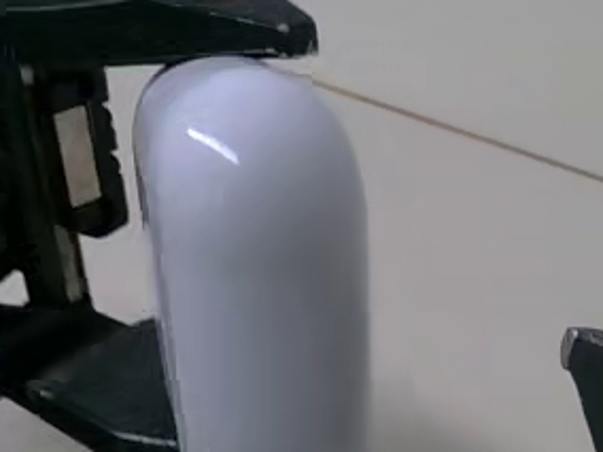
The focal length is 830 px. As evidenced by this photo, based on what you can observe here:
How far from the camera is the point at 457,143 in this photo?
0.383 m

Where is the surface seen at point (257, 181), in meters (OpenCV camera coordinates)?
(-0.004, -0.004, 0.080)

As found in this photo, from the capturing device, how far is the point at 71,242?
0.162m

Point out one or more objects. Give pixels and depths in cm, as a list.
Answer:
- earbud case [253,300]: 8.2 cm

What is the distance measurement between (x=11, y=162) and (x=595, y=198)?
24.1 centimetres

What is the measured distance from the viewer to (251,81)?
87 mm

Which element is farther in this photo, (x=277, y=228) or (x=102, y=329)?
(x=102, y=329)

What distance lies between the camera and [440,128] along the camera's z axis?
0.396m

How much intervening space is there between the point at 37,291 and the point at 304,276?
0.315 ft

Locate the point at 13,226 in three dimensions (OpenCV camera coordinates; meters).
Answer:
(-0.055, 0.000, 0.154)

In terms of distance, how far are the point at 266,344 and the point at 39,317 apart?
93mm

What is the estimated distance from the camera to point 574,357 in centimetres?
10.3

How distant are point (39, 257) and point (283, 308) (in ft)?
0.296

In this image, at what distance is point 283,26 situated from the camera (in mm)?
101

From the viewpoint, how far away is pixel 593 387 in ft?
0.326

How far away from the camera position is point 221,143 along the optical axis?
0.266 ft
